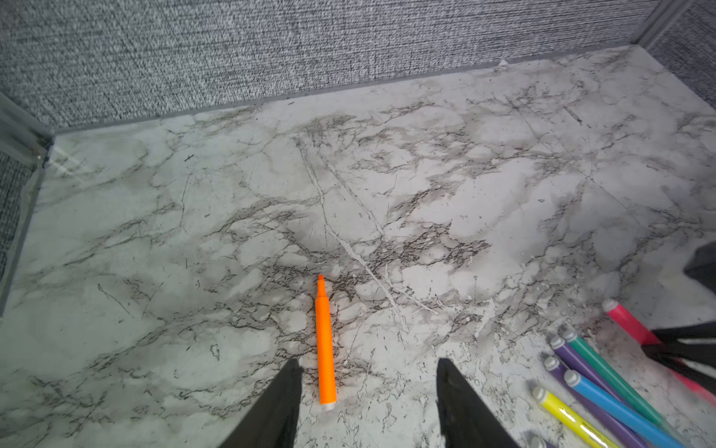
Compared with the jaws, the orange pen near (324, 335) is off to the left.
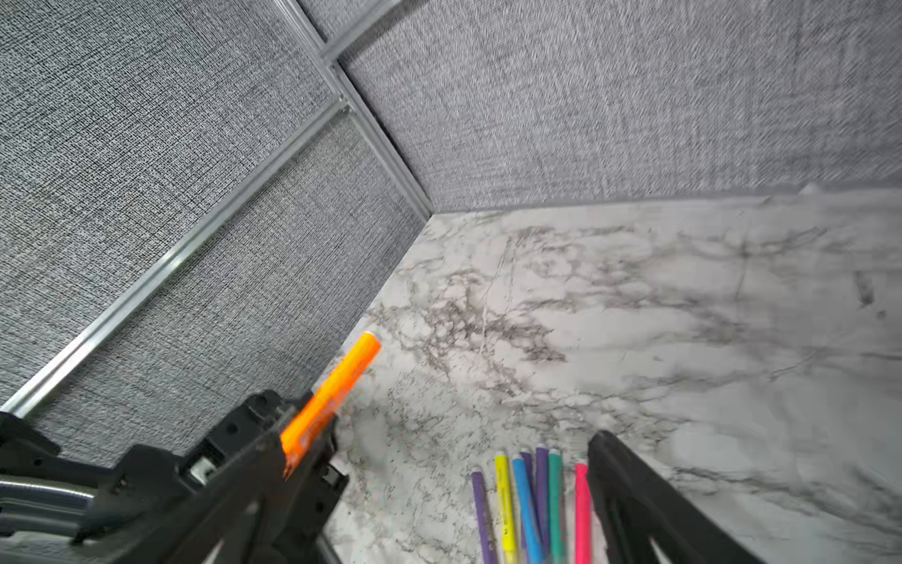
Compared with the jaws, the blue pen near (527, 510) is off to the right.
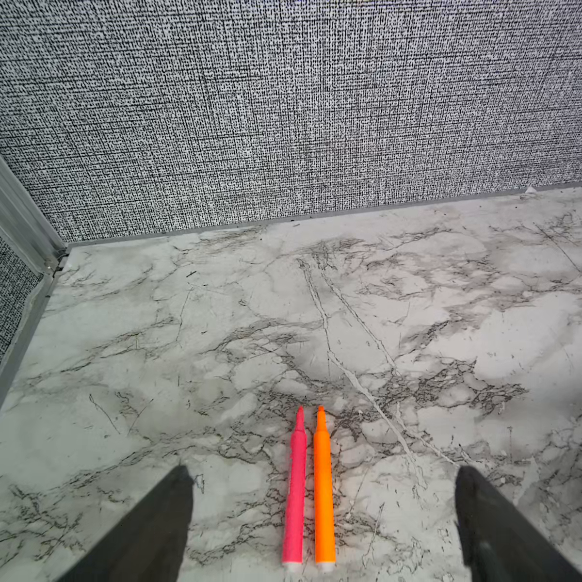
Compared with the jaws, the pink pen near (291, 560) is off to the left.
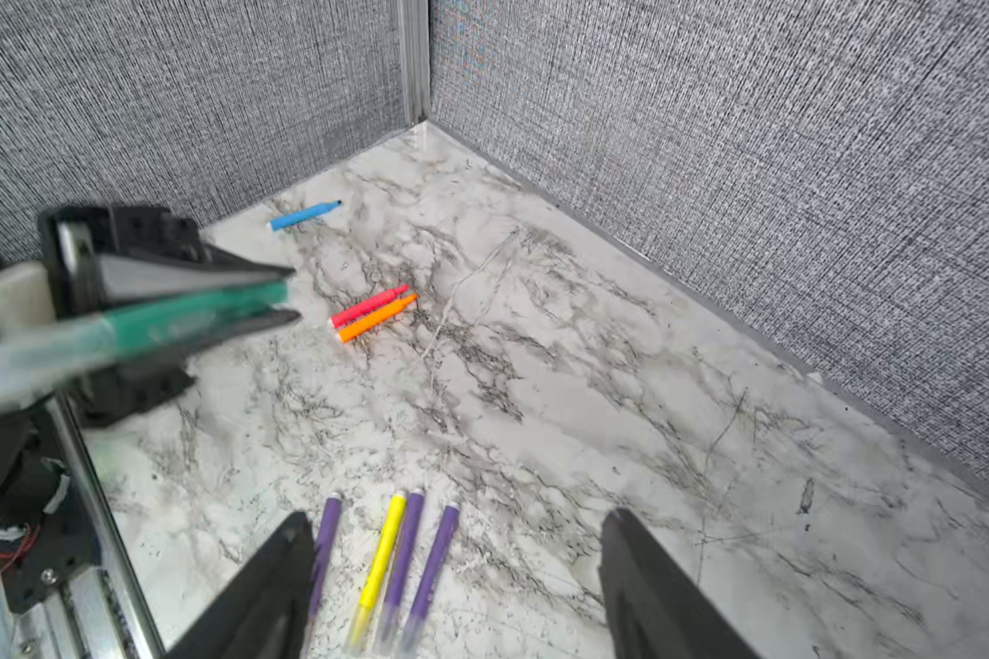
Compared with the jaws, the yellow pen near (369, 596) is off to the left.
